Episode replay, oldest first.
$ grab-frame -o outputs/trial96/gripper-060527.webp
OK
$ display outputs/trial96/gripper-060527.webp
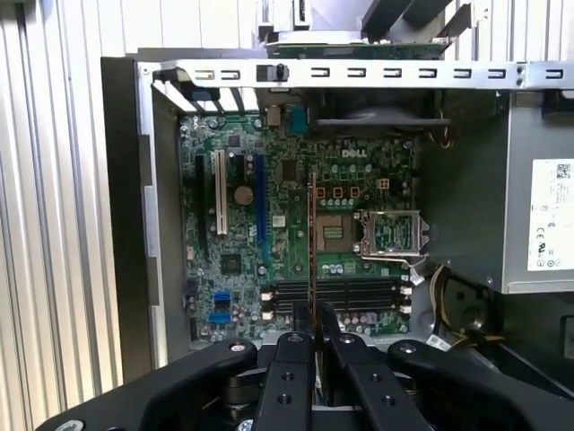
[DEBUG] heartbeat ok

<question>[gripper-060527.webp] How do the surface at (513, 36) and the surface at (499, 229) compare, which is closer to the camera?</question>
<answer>surface at (499, 229)</answer>
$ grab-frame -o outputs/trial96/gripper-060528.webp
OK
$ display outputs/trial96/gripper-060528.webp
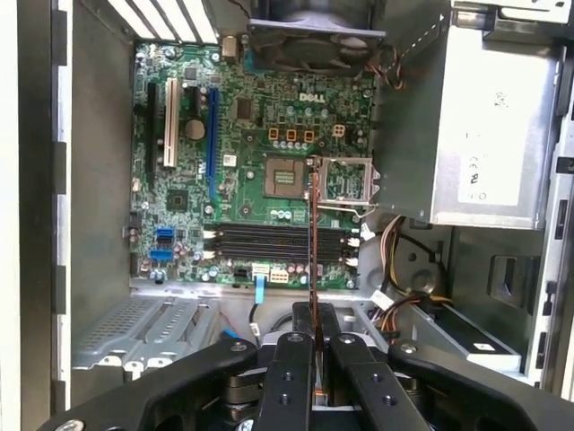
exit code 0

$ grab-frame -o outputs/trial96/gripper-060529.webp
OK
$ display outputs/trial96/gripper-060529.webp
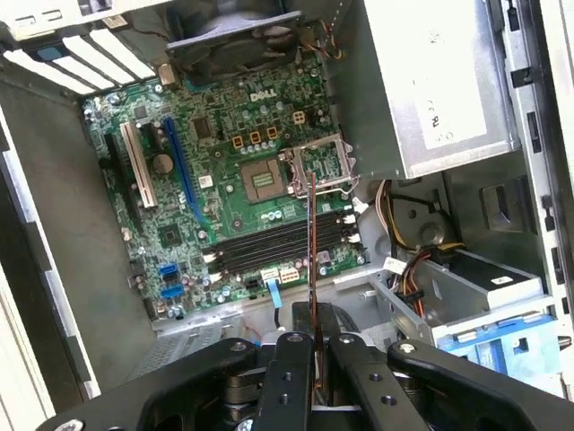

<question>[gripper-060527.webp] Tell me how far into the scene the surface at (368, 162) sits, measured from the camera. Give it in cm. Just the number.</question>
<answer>37.8</answer>
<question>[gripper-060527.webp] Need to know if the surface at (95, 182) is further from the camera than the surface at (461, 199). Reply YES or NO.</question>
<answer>YES</answer>
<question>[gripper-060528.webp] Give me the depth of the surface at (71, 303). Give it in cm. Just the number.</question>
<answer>23.2</answer>
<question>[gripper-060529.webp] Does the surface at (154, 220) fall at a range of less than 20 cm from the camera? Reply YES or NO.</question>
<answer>NO</answer>
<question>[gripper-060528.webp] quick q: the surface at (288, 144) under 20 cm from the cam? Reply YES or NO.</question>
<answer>NO</answer>
